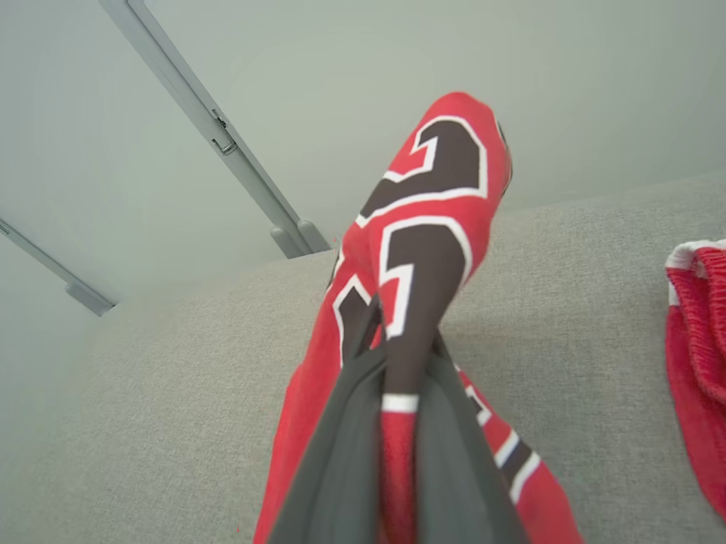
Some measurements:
I want to know how far point (62,92) is from the camera. Give it in centimetres. Tell me briefly.
Approximately 64.6cm.

Estimate the camera's range to point (154,88). Give it in centimetres. Tell me briefly.
Looks like 60.0cm.

Report the depth difference of point (164,132) with respect to point (190,517). Give it in centimetres. Answer in a sentence.
It's 40.7cm farther away.

What's the distance to point (13,468) from the camera position? Give it in centimetres. Tell me briefly.
Roughly 43.6cm.

Depth ordering question: point (181,221) in front of point (229,290) relative to the camera?
No.

what is distance between point (62,92) and point (229,290)
Give it in centimetres. Answer in a sentence.
It's about 52.4cm.

